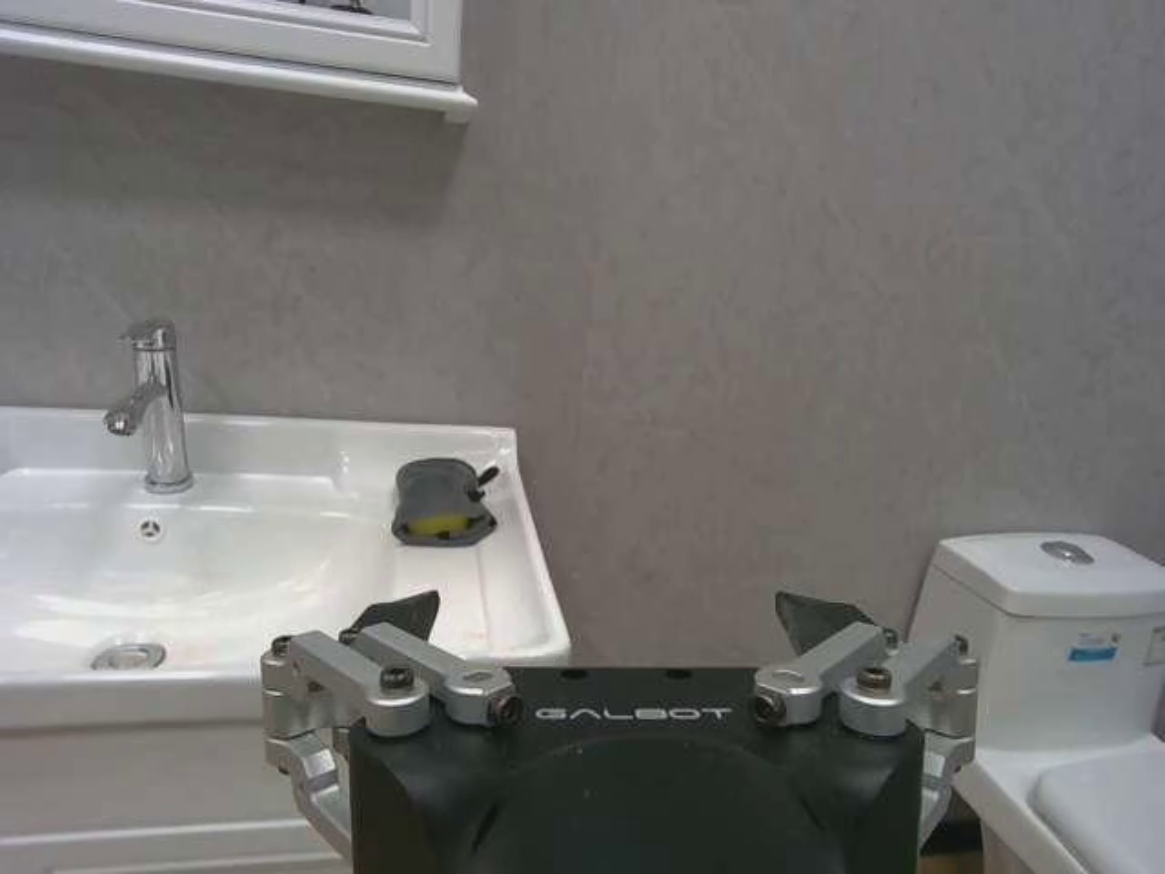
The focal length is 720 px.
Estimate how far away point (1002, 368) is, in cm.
105.6
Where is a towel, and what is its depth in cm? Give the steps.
Location: (441, 501)
Endpoints: (396, 501), (484, 504)
Apparent size = sqrt((484 - 396)^2 + (504 - 501)^2) = 88 px
Physical size: about 9.6 cm
Depth = focal length * physical size / apparent size = 720 * 9.6 / 88 = 78.5 cm
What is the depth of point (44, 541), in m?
0.752
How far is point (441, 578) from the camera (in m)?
0.686
